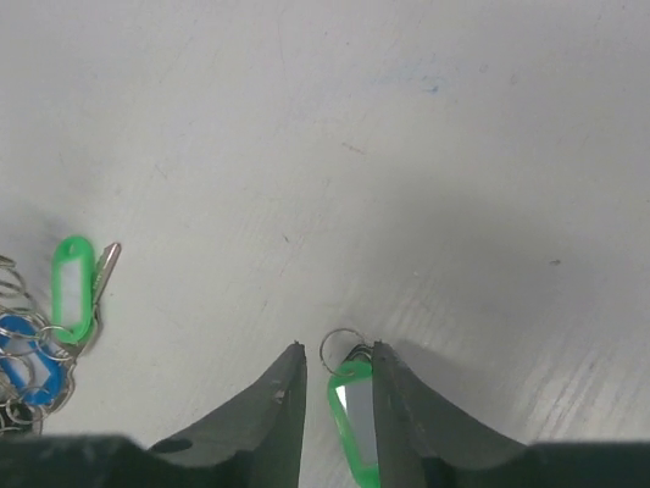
Tell me if the green tag @ (75,255) is further right than the fingers.
no
Find the distance between the green tag @ (75,255) and the camera. Answer in a sentence.
I'd say 21.3cm.
